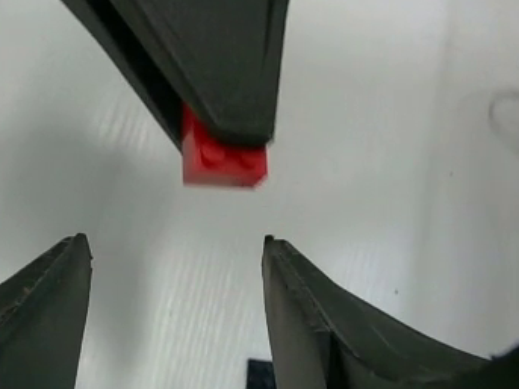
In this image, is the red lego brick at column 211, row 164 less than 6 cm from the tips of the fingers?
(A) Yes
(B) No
(A)
